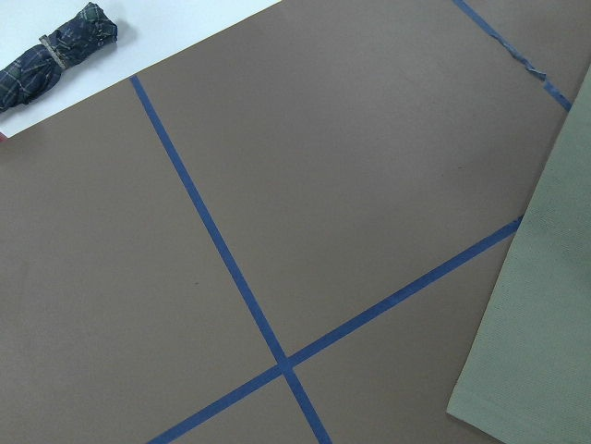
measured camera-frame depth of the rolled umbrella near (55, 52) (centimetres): 64.5
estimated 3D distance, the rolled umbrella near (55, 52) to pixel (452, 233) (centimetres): 62.1
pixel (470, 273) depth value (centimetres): 41.4
